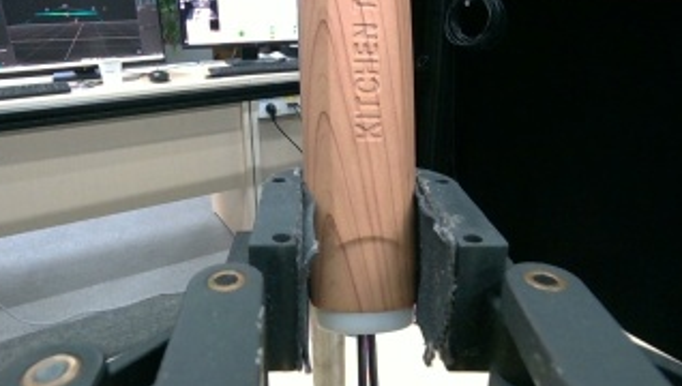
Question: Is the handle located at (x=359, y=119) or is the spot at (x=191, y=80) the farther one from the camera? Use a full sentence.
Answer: Of the handle located at (x=359, y=119) and the spot at (x=191, y=80), the one with the larger depth is the spot at (x=191, y=80).

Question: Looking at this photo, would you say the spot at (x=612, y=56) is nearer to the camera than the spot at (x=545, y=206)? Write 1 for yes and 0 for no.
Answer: 1

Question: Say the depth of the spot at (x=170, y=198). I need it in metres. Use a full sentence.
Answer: The distance from the camera to the spot at (x=170, y=198) is 1.66 m.

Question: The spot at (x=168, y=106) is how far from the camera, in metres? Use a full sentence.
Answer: From where the picture was taken, the spot at (x=168, y=106) is about 1.39 m away.

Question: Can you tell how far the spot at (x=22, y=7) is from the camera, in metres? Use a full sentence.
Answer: The photo places the spot at (x=22, y=7) at a depth of 1.58 m.

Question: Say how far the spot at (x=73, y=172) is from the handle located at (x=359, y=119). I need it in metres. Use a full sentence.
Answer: A straight line from the spot at (x=73, y=172) to the handle located at (x=359, y=119) would be 1.61 m long.

